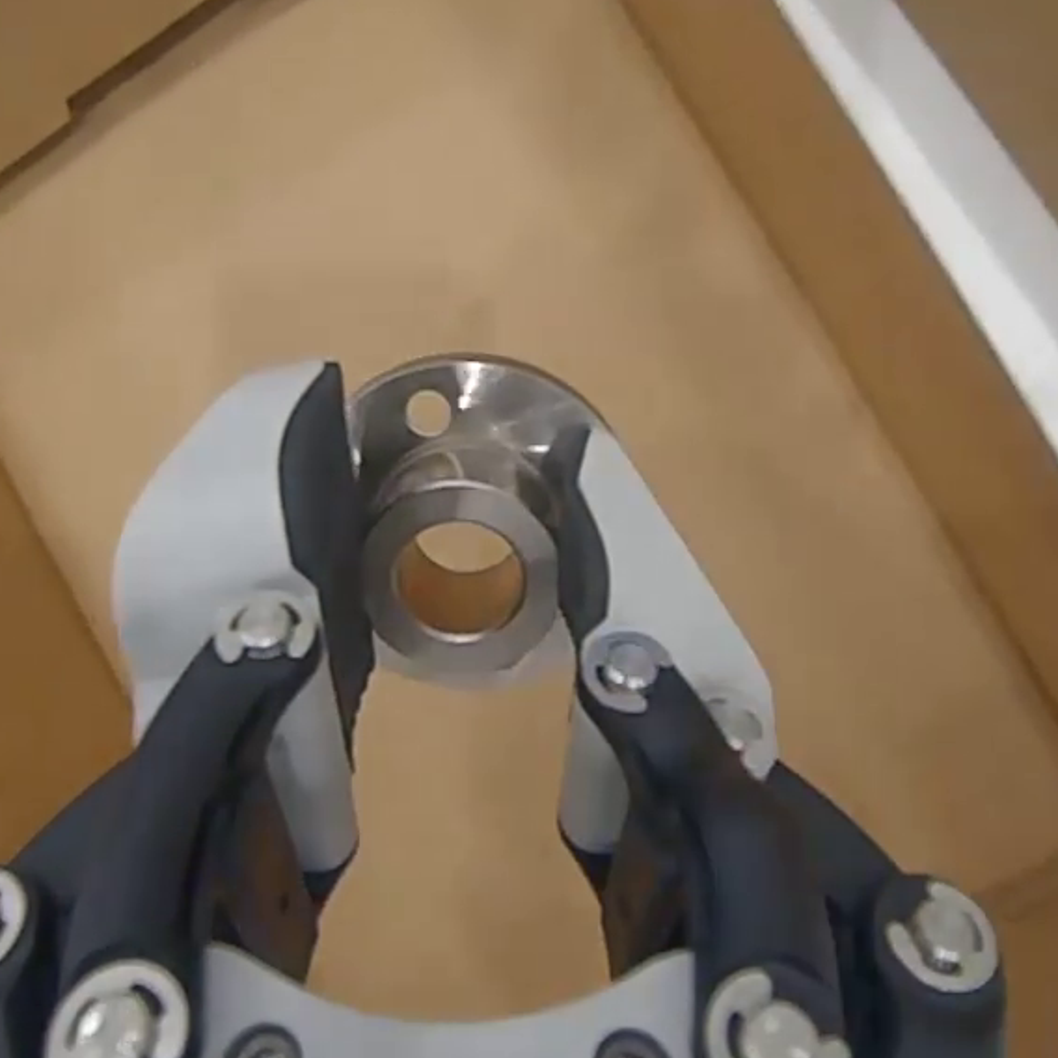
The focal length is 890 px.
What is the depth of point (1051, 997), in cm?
16.3
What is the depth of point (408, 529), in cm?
12.7
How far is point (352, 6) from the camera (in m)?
0.211
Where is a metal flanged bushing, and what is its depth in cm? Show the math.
Position in the image: (457, 442)
Endpoints: (474, 358), (474, 682)
Span in pixels = 682 − 358 = 324 px
Physical span ≈ 4.8 cm
Distance = focal length × physical span ÷ span in pixels = 890 × 4.8 ÷ 324 = 13.2 cm
